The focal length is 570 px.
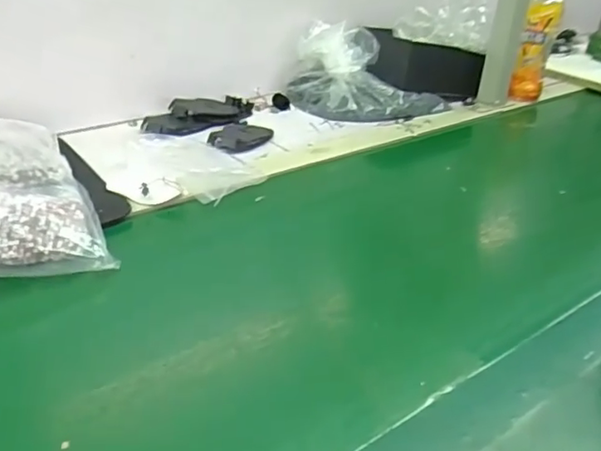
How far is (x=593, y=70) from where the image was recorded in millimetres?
1336

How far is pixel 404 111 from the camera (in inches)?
39.38

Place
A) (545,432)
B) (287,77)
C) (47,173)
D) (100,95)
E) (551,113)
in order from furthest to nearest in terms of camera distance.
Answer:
(551,113) → (287,77) → (100,95) → (47,173) → (545,432)

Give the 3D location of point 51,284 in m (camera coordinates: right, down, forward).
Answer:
(-0.267, 0.064, 0.616)

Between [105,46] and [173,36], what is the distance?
118 mm

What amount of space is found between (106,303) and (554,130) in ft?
4.182

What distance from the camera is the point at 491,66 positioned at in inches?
41.19

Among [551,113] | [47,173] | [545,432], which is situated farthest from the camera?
[551,113]

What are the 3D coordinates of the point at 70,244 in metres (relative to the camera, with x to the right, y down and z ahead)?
(-0.230, 0.020, 0.577)

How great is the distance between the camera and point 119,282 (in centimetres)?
67.2

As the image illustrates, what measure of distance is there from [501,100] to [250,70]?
471 millimetres

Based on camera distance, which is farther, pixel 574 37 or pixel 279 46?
pixel 574 37

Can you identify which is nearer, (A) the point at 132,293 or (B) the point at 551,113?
(A) the point at 132,293

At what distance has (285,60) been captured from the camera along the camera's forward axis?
108.9cm

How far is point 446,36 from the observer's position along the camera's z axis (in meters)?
1.068

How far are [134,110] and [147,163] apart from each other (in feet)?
0.995

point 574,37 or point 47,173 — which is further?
point 574,37

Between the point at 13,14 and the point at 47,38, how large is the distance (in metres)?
0.059

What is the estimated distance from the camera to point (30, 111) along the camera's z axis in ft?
3.091

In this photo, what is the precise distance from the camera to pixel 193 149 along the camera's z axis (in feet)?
2.702

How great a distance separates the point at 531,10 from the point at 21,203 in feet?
3.058

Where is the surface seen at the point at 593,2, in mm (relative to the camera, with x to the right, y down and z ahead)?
(798, -606, 1563)

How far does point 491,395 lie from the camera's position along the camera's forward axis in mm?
452
